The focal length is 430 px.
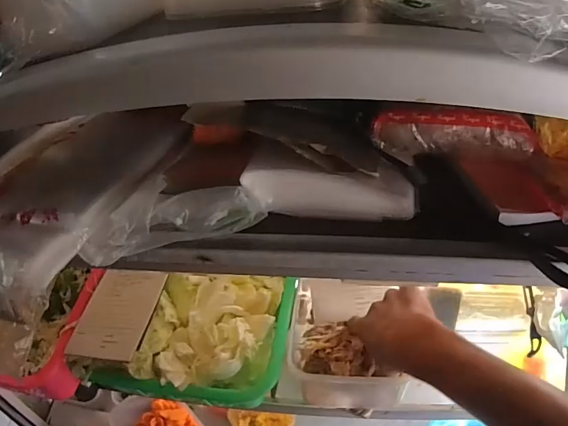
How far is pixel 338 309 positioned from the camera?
20.29 inches

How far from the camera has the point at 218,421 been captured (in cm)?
75.1

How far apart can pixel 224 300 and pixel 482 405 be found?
290mm

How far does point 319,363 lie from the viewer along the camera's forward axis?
471 millimetres

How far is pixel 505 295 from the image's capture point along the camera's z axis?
0.728 meters

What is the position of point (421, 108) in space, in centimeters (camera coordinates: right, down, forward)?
(9.5, -7.6, 28.6)

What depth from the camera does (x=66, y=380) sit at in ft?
1.415

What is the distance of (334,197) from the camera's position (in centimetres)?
27.5

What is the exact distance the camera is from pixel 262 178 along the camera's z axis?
28.4 cm

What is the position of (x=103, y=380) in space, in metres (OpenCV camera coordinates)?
(-0.219, 0.190, 0.450)

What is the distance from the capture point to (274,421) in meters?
0.718

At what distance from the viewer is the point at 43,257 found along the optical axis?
22.3 centimetres

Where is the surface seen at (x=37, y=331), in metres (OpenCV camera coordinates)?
(-0.345, 0.149, 0.505)
